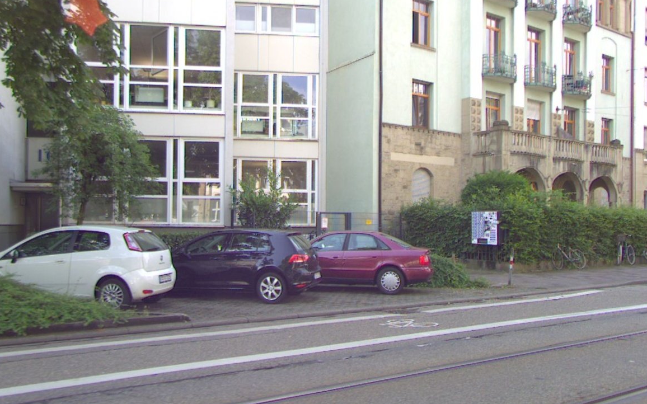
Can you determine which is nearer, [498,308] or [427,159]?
[498,308]

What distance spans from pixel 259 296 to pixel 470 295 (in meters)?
4.74

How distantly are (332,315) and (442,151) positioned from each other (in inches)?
670

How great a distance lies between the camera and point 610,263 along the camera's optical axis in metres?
19.9

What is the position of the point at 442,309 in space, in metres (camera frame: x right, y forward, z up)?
(2.13, 10.14, -1.87)

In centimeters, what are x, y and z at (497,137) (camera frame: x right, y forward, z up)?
(732, 2423, 258)

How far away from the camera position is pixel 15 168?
17522mm

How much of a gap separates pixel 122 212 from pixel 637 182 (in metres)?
31.3

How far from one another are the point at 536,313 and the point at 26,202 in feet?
53.8

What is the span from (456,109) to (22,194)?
1834 centimetres

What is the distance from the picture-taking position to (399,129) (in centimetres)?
2345

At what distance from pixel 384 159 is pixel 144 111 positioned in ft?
32.2

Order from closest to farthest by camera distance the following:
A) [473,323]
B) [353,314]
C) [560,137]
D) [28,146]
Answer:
[473,323] < [353,314] < [28,146] < [560,137]

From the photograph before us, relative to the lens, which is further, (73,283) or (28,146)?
(28,146)

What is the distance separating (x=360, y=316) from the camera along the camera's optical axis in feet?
30.3

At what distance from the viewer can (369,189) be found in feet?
73.5

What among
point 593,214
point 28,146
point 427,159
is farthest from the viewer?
point 427,159

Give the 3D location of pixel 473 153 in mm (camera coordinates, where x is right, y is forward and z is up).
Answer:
(6575, 25143, 2040)

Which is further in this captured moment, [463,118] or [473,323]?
[463,118]

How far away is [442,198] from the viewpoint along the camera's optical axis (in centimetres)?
2041

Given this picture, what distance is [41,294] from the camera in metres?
7.74

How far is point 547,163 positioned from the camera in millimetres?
26251

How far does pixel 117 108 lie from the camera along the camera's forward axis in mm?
15600
